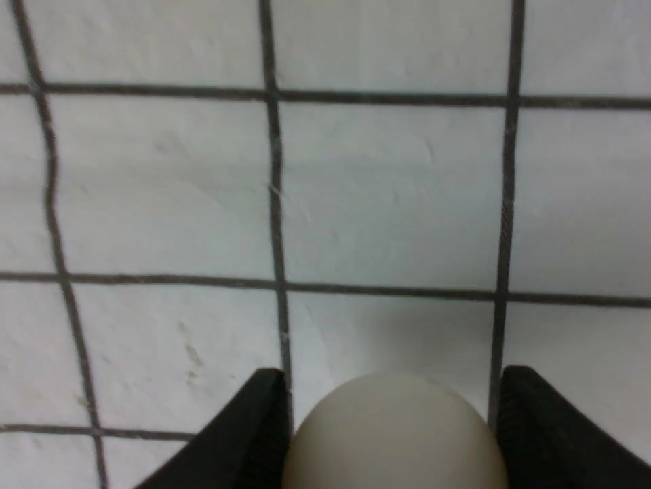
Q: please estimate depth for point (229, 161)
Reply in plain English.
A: Approximately 6.2 inches.
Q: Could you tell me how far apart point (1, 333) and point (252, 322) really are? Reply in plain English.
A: roughly 2.8 inches
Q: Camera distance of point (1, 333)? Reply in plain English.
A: Somewhere near 7.0 inches.
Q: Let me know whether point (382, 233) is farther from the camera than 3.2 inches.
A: yes
